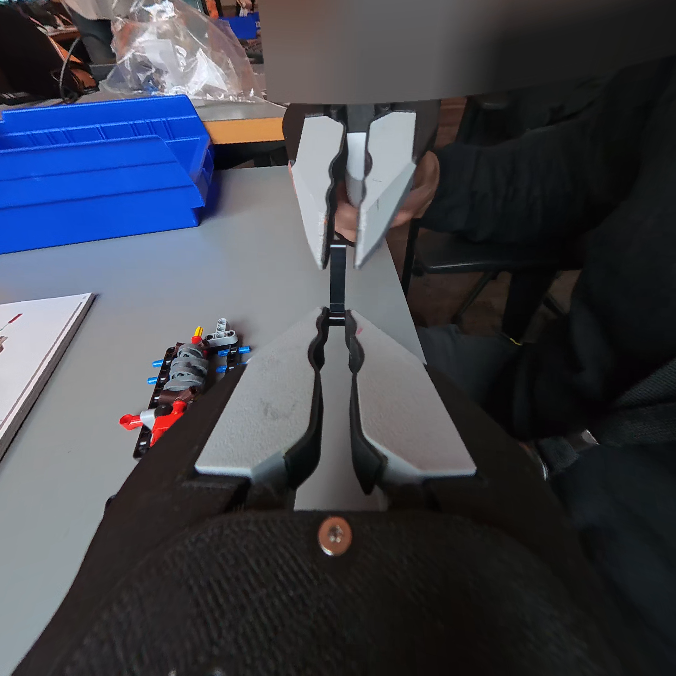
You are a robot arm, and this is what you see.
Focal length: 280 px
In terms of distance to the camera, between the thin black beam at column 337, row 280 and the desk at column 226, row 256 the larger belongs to the desk.
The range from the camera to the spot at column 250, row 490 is 6.1 centimetres.
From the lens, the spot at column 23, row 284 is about 29.8 centimetres away.
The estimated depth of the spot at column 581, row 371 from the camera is 17.7 centimetres.
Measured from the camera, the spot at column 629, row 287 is 15.7 centimetres away.
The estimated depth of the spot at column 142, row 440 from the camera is 17.3 centimetres.
